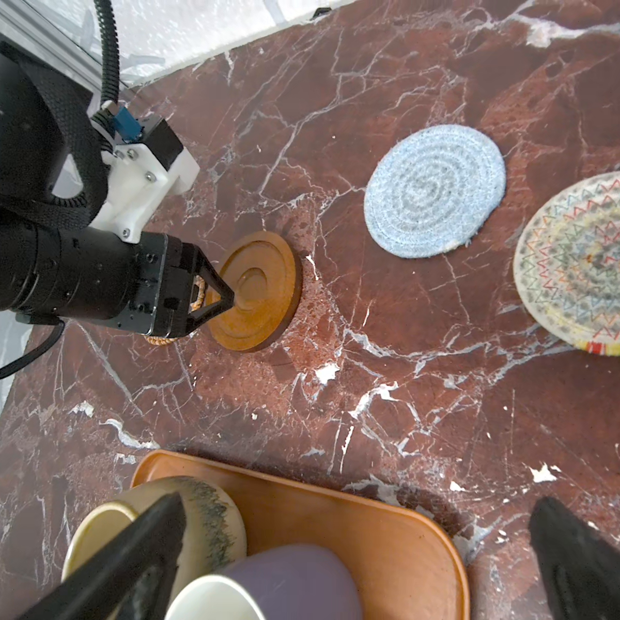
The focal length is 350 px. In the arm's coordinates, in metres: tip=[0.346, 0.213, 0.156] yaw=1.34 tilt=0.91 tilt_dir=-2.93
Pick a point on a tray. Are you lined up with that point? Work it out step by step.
Tray: pixel (398, 554)
Spot straight below the gripper: (462, 470)
Gap right in the picture: about -0.044 m
Gap up in the picture: about -0.045 m
Picture right, in the arm's axes = (cos(yaw), sin(yaw)) = (cos(1.34), sin(1.34)) = (0.229, 0.973)
Picture up, in the arm's axes = (-sin(yaw), cos(yaw)) = (-0.973, 0.229)
Move = gap right * picture right + gap up * picture up = -0.044 * (0.229, 0.973) + (-0.045) * (-0.973, 0.229) = (0.034, -0.053) m
Target = tip + move = (0.346, 0.213) + (0.034, -0.053) = (0.380, 0.160) m
Distance to move = sqrt(0.034^2 + (-0.053)^2) = 0.063 m
Lined up (within 0.02 m)? 0.063 >= 0.02, so no
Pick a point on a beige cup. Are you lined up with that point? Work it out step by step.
Beige cup: pixel (215, 543)
Spot straight below the gripper: (462, 470)
Gap right in the picture: about -0.149 m
Gap up in the picture: about -0.040 m
Picture right, in the arm's axes = (cos(yaw), sin(yaw)) = (cos(1.34), sin(1.34)) = (0.229, 0.973)
Picture up, in the arm's axes = (-sin(yaw), cos(yaw)) = (-0.973, 0.229)
Move = gap right * picture right + gap up * picture up = -0.149 * (0.229, 0.973) + (-0.040) * (-0.973, 0.229) = (0.005, -0.154) m
Target = tip + move = (0.346, 0.213) + (0.005, -0.154) = (0.351, 0.059) m
Distance to move = sqrt(0.005^2 + (-0.154)^2) = 0.154 m
Lined up (within 0.02 m)? 0.154 >= 0.02, so no
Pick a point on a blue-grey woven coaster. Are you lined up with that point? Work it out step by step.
Blue-grey woven coaster: pixel (435, 188)
Spot straight below the gripper: (462, 470)
Gap right in the picture: about 0.002 m
Gap up in the picture: about 0.187 m
Picture right, in the arm's axes = (cos(yaw), sin(yaw)) = (cos(1.34), sin(1.34)) = (0.229, 0.973)
Picture up, in the arm's axes = (-sin(yaw), cos(yaw)) = (-0.973, 0.229)
Move = gap right * picture right + gap up * picture up = 0.002 * (0.229, 0.973) + 0.187 * (-0.973, 0.229) = (-0.181, 0.045) m
Target = tip + move = (0.346, 0.213) + (-0.181, 0.045) = (0.165, 0.258) m
Distance to move = sqrt((-0.181)^2 + 0.045^2) = 0.187 m
Lined up (within 0.02 m)? 0.187 >= 0.02, so no
